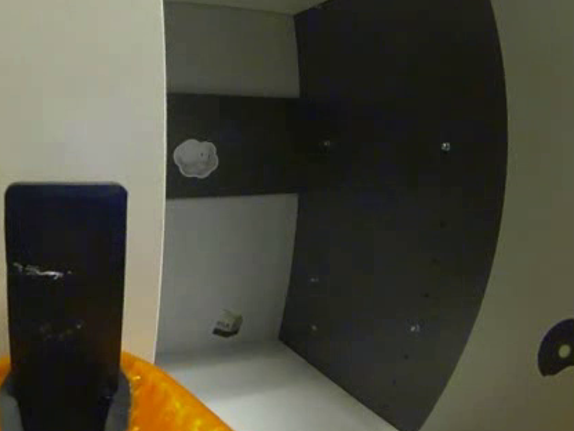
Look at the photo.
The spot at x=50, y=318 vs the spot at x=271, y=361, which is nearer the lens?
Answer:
the spot at x=50, y=318
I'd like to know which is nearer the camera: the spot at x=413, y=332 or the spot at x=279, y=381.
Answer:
the spot at x=413, y=332
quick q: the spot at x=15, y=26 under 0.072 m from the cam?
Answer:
no
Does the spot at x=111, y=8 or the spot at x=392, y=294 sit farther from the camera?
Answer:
the spot at x=392, y=294
